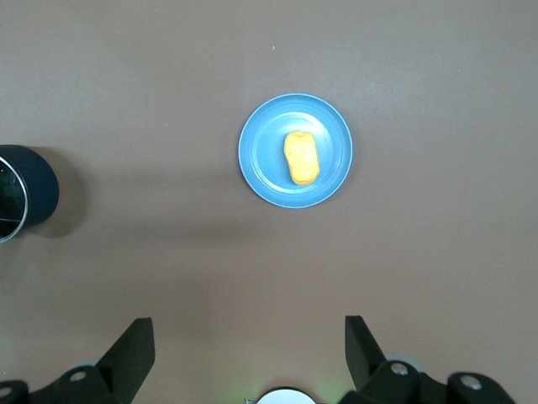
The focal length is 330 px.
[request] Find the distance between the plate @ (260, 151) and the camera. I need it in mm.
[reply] 583 mm
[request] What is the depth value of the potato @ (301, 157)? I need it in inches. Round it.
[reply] 21 in
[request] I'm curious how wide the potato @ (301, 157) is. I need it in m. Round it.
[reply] 0.05 m
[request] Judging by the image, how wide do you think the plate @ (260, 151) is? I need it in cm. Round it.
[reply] 20 cm
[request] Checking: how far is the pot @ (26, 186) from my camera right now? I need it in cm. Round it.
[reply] 54 cm
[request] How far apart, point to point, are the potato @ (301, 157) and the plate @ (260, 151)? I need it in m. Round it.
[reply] 0.08 m
